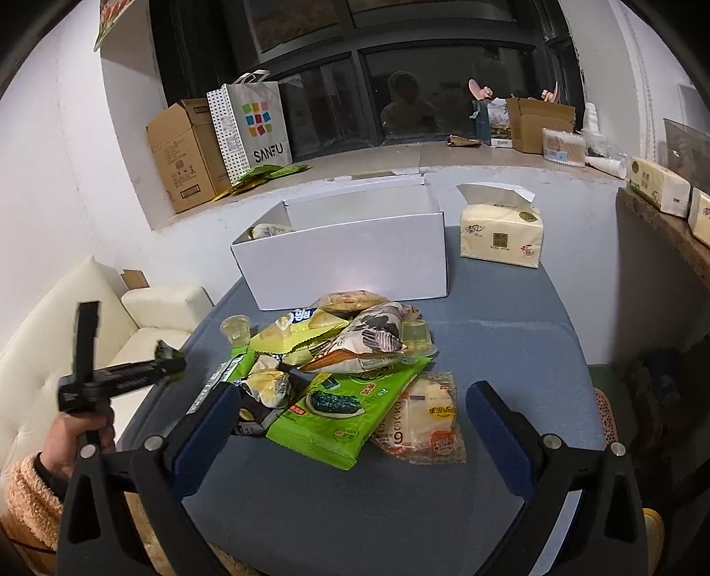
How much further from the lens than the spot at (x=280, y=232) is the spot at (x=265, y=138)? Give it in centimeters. Approximately 48.6cm.
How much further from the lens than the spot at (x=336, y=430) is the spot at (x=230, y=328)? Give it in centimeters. Approximately 18.5cm.
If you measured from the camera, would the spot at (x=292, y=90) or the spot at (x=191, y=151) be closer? The spot at (x=191, y=151).
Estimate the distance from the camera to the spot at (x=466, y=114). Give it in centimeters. Approximately 76.3cm.
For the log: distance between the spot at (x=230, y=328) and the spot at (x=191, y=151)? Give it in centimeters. Approximately 74.1cm.
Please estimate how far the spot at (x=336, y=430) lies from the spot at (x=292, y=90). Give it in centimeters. Approximately 123.0cm.
